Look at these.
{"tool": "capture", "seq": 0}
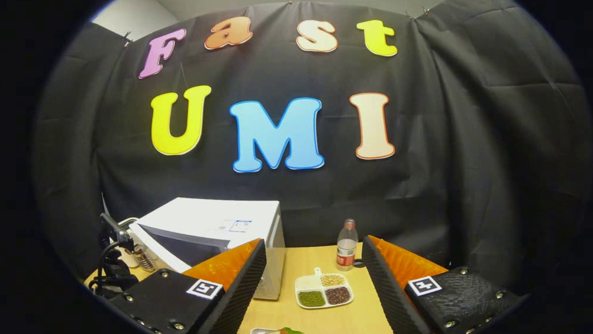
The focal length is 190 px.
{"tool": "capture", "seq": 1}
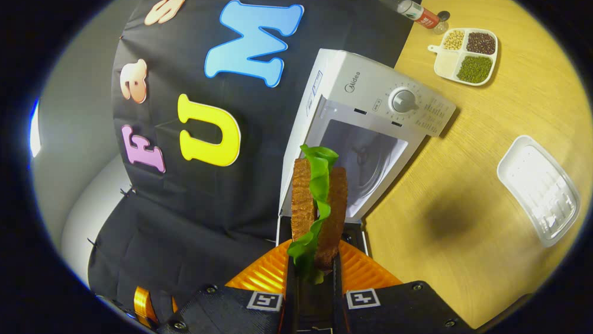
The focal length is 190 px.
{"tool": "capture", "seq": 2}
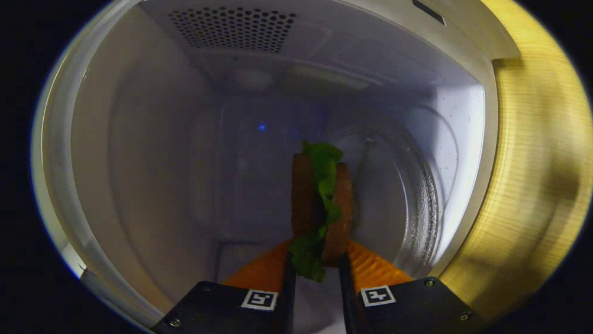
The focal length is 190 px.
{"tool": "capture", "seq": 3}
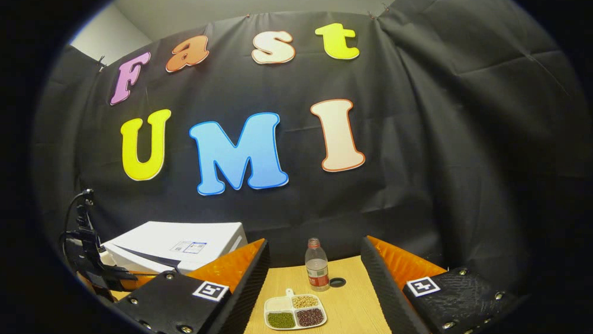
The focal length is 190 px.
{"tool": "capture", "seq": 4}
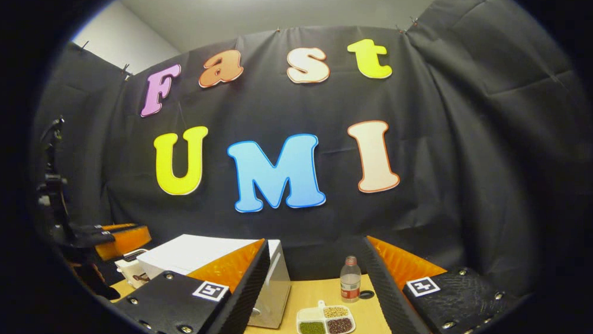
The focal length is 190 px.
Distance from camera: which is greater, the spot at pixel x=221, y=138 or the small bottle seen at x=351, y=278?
the spot at pixel x=221, y=138
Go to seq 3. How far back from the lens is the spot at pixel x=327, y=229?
about 66.3 centimetres
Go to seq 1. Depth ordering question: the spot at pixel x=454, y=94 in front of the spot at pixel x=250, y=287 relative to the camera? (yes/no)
no
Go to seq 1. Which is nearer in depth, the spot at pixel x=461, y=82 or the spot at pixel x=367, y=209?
the spot at pixel x=461, y=82
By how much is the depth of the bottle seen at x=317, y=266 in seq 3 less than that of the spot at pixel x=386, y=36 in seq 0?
21.3 centimetres
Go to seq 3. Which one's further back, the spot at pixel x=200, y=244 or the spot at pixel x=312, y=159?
the spot at pixel x=312, y=159
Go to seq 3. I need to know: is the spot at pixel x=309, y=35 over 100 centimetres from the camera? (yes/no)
no
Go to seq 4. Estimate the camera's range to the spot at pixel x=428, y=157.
about 64.2 centimetres
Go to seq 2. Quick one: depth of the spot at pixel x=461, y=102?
about 7.2 centimetres
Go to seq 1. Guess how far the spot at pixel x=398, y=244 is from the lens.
about 34.5 centimetres
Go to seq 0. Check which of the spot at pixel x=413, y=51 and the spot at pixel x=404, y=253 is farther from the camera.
the spot at pixel x=413, y=51
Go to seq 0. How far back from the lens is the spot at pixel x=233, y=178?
about 69.9 centimetres
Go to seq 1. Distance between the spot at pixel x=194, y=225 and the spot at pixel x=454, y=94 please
about 120.4 centimetres
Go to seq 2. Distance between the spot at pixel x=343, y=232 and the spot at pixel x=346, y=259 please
about 2.1 centimetres
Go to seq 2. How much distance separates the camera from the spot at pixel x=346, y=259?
about 9.9 centimetres
